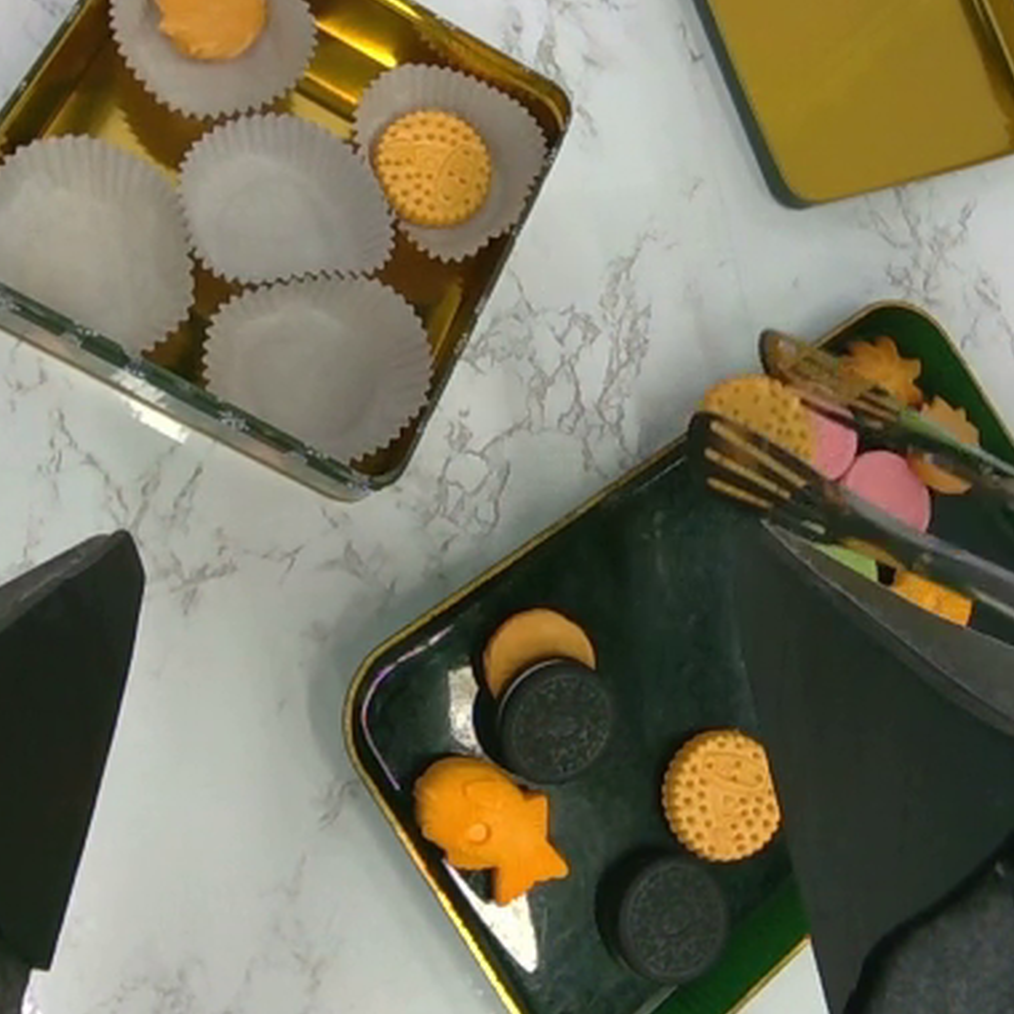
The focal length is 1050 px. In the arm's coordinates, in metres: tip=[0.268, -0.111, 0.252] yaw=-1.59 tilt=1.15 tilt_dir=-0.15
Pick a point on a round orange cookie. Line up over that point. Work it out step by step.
Round orange cookie: pixel (721, 796)
Going straight down, the gripper lands at: (259, 639)
Gap right in the picture ≈ 0.175 m
Gap up in the picture ≈ -0.059 m
Picture right, in the arm's axes = (cos(yaw), sin(yaw)) = (cos(-1.59), sin(-1.59)) = (-0.019, -1.000)
Picture up, in the arm's axes = (-sin(yaw), cos(yaw)) = (1.000, -0.019)
Move = gap right * picture right + gap up * picture up = 0.175 * (-0.019, -1.000) + (-0.059) * (1.000, -0.019) = (-0.062, -0.174) m
New position = tip + move = (0.268, -0.111) + (-0.062, -0.174) = (0.206, -0.285) m
Length of the move = sqrt((-0.062)^2 + (-0.174)^2) = 0.185 m
Lined up before the move (within 0.02 m)? 0.185 >= 0.02, so no
